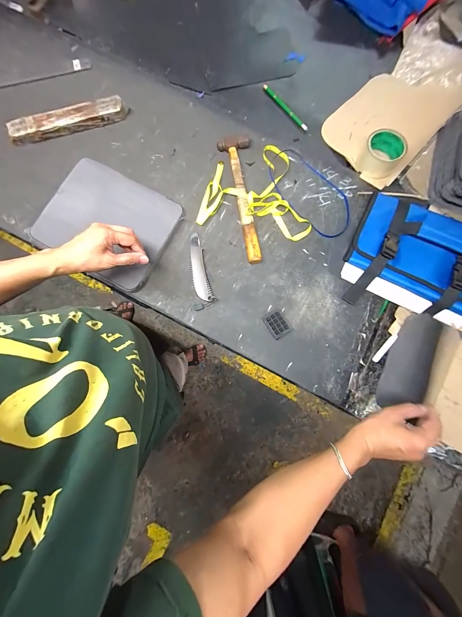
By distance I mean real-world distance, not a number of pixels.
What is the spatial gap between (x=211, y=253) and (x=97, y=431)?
395 millimetres

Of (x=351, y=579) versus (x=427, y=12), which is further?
(x=351, y=579)

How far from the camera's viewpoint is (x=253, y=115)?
1.901ft

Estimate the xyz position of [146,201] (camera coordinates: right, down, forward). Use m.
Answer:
(-0.188, -0.237, 0.519)

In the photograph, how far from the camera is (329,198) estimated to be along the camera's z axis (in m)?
0.548

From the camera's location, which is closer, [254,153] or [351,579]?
[254,153]

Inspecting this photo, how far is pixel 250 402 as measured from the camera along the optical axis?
1302 mm

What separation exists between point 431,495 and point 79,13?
99.01 inches

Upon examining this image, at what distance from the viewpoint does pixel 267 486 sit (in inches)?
13.78

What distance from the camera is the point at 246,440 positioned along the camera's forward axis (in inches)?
53.29

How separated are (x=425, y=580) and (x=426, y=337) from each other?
138.4 cm

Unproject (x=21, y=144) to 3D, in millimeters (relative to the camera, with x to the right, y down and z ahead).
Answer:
(-498, -389, 555)

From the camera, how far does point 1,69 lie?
576mm

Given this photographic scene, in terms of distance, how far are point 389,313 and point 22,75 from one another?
1057 millimetres

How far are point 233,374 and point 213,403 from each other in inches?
7.88

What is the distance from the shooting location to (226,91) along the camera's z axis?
603 millimetres

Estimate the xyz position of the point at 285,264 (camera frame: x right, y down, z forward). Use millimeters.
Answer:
(124, -99, 527)

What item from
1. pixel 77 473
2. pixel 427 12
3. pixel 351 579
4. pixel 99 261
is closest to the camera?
pixel 77 473

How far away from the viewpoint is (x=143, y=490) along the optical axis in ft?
4.184

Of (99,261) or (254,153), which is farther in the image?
(254,153)

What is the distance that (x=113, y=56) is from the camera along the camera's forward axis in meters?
0.597

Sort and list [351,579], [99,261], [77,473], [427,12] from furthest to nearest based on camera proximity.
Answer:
[351,579], [427,12], [99,261], [77,473]

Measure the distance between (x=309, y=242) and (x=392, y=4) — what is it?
2.253 feet
